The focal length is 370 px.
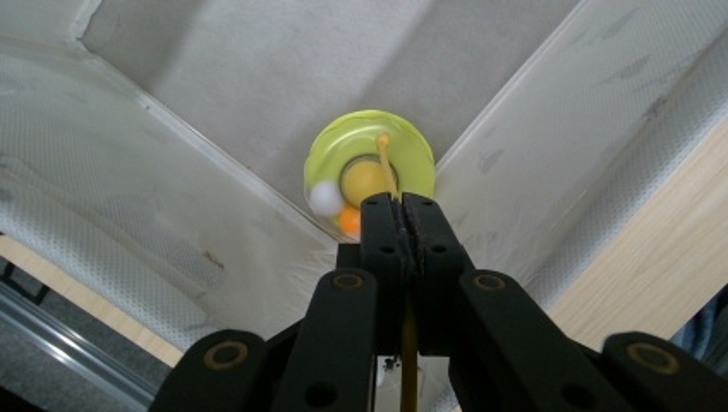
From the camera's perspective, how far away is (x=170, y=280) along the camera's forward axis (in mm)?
124

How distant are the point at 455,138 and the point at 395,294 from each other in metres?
0.222

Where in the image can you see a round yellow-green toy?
(414,148)

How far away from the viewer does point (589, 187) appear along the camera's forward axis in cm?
11.9

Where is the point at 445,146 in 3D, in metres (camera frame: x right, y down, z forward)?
(0.063, -0.046, 0.287)

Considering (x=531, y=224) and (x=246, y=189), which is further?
(x=246, y=189)

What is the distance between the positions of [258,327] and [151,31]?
244mm

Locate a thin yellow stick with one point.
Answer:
[383,158]

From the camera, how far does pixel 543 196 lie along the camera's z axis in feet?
0.460

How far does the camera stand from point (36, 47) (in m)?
0.226

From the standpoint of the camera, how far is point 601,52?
0.622 feet

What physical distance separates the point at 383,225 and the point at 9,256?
0.358 m

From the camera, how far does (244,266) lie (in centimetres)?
17.3

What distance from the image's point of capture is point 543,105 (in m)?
0.207

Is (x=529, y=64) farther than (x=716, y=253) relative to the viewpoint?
No

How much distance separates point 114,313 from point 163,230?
22.4cm

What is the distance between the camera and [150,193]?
0.169m

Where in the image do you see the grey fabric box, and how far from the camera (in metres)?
[213,78], 0.275 metres

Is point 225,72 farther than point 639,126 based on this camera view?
Yes

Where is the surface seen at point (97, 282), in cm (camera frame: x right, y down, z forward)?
(-7.5, 2.1, 10.3)
